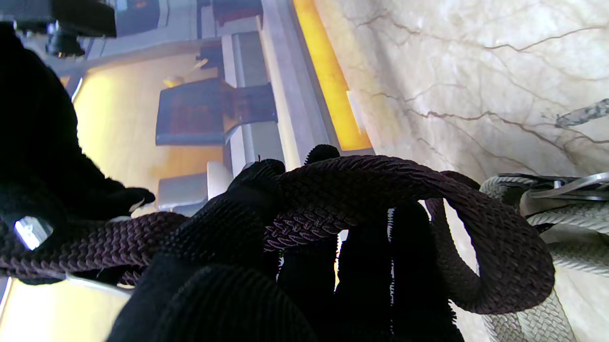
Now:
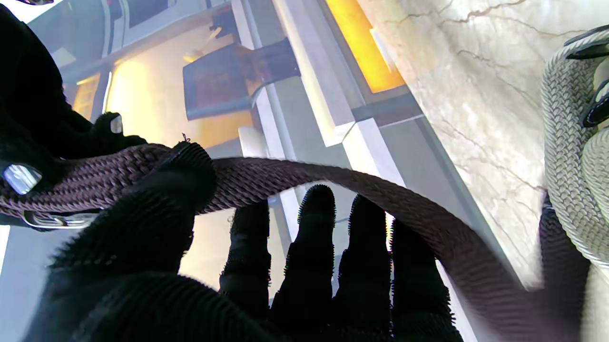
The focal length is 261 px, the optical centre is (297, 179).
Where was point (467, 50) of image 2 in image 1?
[425, 140]
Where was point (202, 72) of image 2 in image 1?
[181, 99]
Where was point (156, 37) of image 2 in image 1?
[139, 54]
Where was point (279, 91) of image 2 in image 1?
[254, 133]
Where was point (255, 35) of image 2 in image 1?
[240, 74]
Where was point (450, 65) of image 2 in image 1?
[410, 146]
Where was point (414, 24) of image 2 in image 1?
[384, 102]
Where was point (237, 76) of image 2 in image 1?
[215, 110]
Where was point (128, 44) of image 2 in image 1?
[107, 55]
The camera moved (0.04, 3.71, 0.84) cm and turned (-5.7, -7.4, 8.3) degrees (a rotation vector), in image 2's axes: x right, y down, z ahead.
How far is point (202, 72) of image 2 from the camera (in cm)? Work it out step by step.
In image 1: (181, 99)
Lens distortion: small
Without the rotation = (181, 99) rotated by (5.7, 7.4, -8.3) degrees = (205, 90)
Disparity in y = 90 − 72 = 18 px
Pixels from centre = 90 − 179 = -89 px
Depth = (focal length × move down − pixels from centre × move ahead) ÷ disparity = (261 × 3.71 − (-89) × 0.84) ÷ 18 = (968.31 − (-74.76)) ÷ 18 = 1043.07 ÷ 18 = 57.9 cm
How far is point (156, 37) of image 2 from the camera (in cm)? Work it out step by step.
In image 1: (139, 54)
Lens distortion: small
Without the rotation = (139, 54) rotated by (5.7, 7.4, -8.3) degrees = (158, 53)
Disparity in y = 53 − 37 = 16 px
Pixels from centre = 53 − 179 = -126 px
Depth = (focal length × move down − pixels from centre × move ahead) ÷ disparity = (261 × 3.71 − (-126) × 0.84) ÷ 16 = (968.31 − (-105.84)) ÷ 16 = 1074.15 ÷ 16 = 67.1 cm
